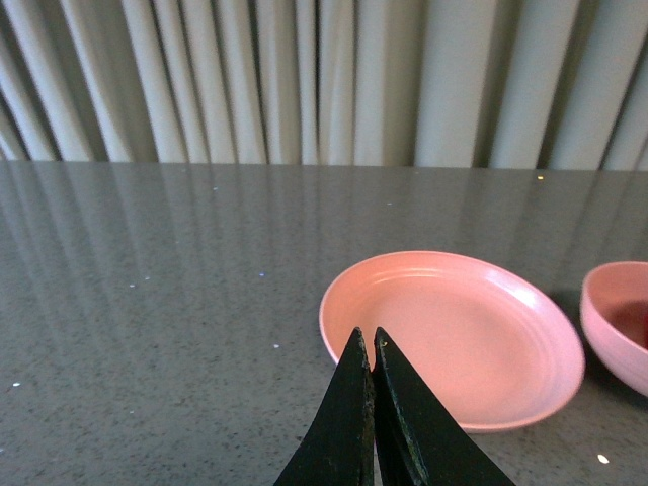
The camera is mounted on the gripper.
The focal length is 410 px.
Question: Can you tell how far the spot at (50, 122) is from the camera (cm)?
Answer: Approximately 68.6 cm.

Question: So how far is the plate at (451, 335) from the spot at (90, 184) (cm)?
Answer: I get 57.6 cm.

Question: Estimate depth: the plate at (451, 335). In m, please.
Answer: 0.330 m.

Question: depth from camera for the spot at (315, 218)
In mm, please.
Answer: 530 mm.

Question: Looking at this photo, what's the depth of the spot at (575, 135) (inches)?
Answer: Looks like 25.4 in.

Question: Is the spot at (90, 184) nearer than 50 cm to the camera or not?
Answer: No.

